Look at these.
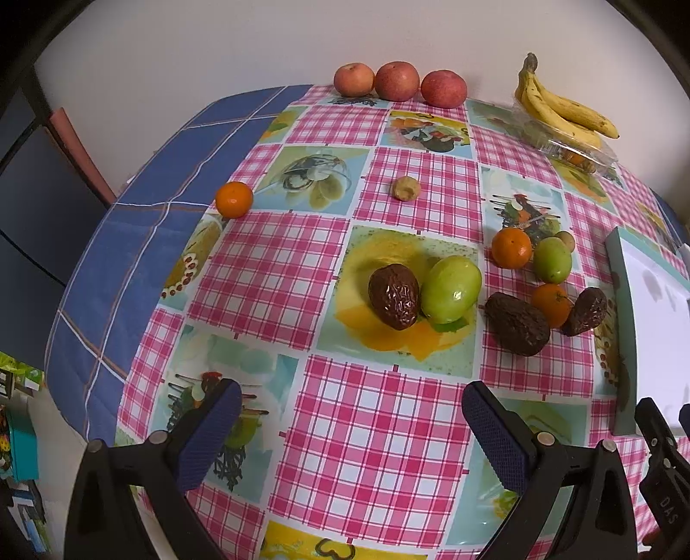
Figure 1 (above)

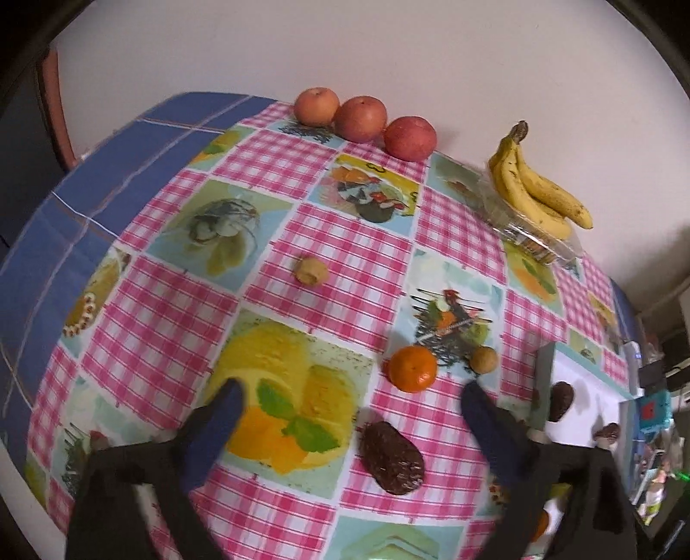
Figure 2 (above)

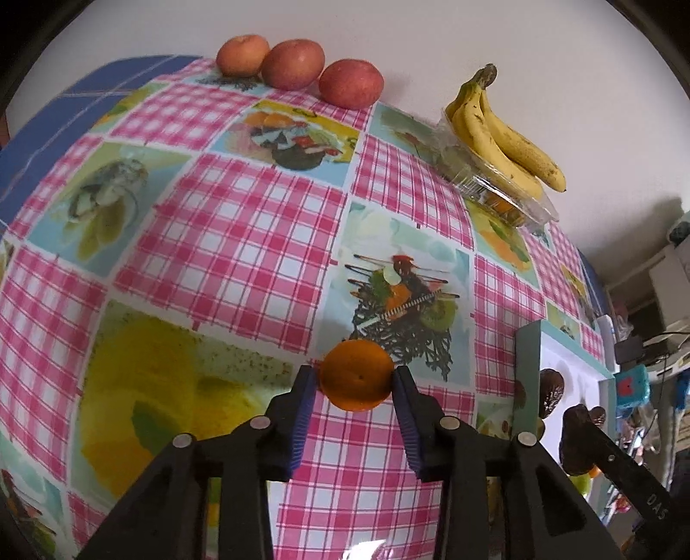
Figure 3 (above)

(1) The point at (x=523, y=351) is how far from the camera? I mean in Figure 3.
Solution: 18.9 cm.
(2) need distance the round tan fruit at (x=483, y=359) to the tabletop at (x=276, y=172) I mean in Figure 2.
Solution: 29.0 cm.
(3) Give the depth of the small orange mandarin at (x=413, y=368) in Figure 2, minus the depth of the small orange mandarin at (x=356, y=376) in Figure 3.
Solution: 6.8 cm.
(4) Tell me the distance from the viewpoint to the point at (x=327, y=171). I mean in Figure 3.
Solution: 19.2 cm.
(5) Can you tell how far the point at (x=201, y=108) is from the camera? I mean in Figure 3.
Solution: 17.4 cm.
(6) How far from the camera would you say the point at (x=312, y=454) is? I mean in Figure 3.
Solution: 11.7 cm.
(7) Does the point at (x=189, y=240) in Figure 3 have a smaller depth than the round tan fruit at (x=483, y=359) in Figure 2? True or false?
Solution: True.
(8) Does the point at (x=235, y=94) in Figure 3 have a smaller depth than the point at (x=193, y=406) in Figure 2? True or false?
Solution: False.
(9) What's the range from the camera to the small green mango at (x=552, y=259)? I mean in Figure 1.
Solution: 16.5 cm.
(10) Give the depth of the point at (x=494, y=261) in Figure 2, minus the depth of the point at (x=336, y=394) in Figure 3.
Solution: 16.9 cm.
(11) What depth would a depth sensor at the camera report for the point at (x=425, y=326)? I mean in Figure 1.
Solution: 18.6 cm.
